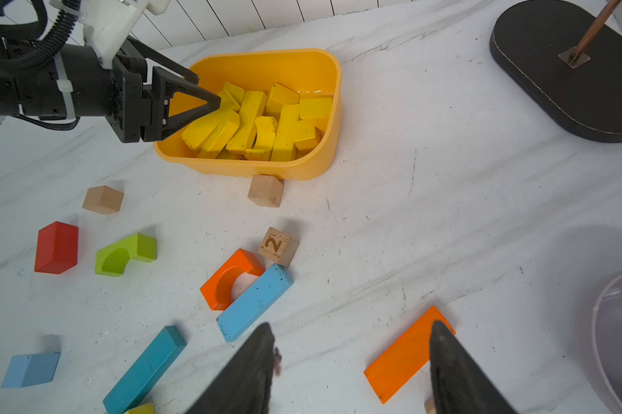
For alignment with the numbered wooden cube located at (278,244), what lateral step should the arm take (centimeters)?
left by 8.0
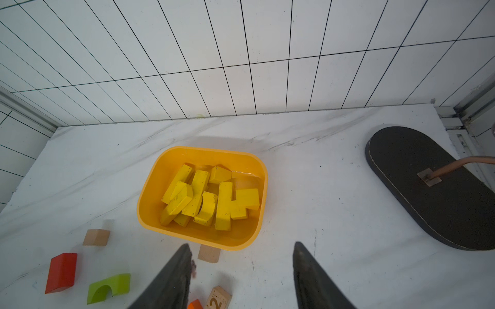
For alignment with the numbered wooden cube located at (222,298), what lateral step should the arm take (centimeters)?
left by 2.9
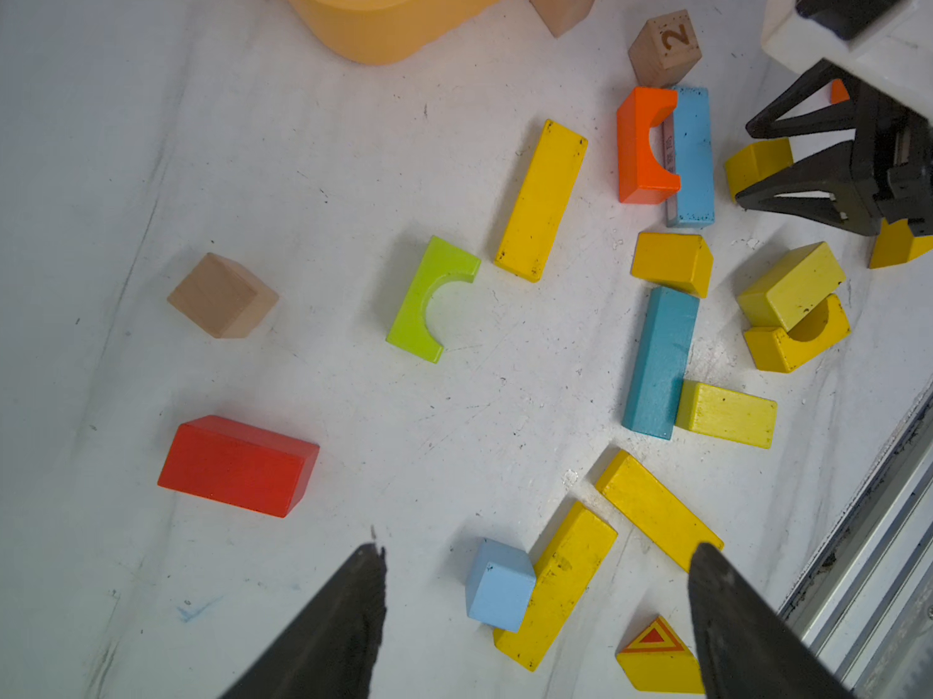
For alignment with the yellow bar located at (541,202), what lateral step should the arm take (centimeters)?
right by 1.0
